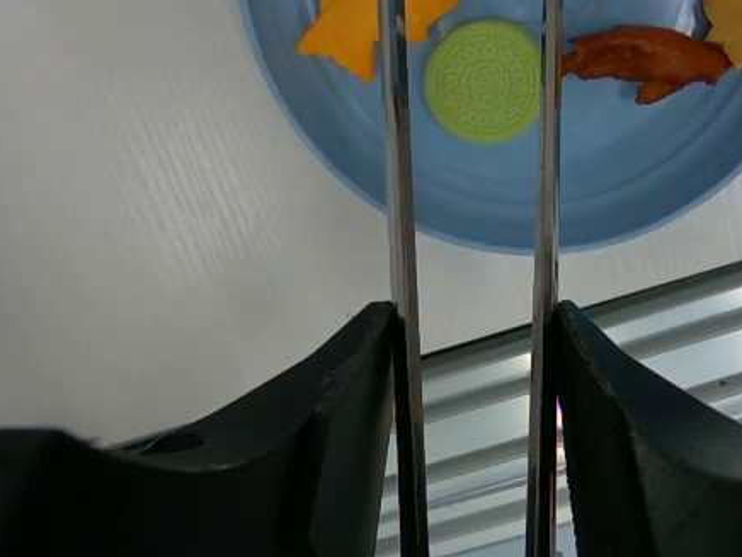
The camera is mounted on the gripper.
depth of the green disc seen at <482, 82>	0.24 meters
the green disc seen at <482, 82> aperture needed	0.04 meters
